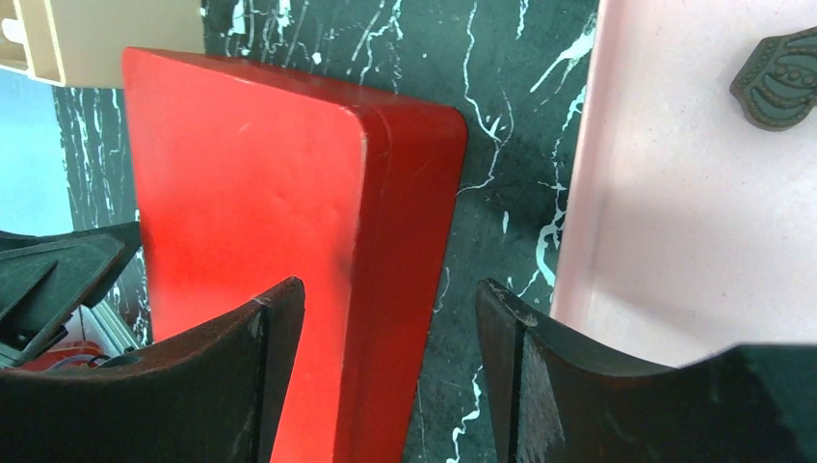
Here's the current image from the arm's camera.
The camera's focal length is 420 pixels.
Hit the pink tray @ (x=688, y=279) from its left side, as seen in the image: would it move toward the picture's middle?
no
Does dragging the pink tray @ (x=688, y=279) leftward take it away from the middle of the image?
no
